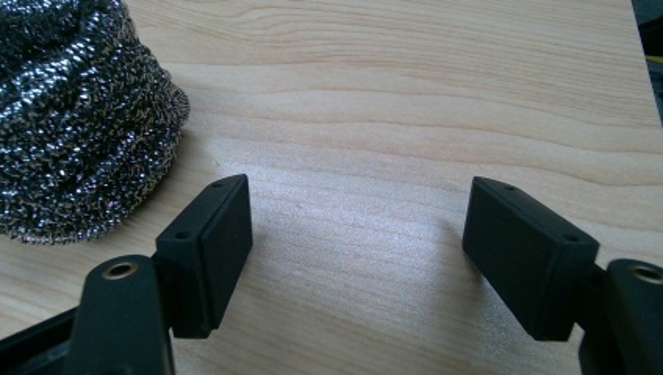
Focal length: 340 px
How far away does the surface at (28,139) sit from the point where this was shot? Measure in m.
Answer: approximately 0.07 m
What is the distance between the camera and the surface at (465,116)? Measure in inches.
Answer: approximately 5 in
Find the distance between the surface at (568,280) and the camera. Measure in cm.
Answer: approximately 6 cm
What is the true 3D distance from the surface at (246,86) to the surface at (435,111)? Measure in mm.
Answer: approximately 75 mm
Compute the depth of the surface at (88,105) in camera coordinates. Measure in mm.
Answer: approximately 77 mm
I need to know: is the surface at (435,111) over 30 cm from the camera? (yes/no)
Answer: no
